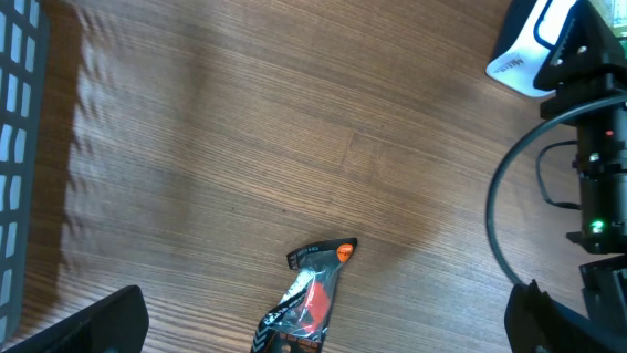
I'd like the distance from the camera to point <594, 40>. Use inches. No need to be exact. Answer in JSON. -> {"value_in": 11}
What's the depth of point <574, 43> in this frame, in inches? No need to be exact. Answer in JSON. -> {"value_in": 12}
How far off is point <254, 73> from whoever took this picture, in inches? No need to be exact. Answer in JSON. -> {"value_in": 15}
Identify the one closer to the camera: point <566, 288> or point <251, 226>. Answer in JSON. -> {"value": "point <251, 226>"}
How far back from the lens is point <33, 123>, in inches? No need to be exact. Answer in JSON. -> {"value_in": 12}
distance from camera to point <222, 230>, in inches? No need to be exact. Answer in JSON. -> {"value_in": 14}
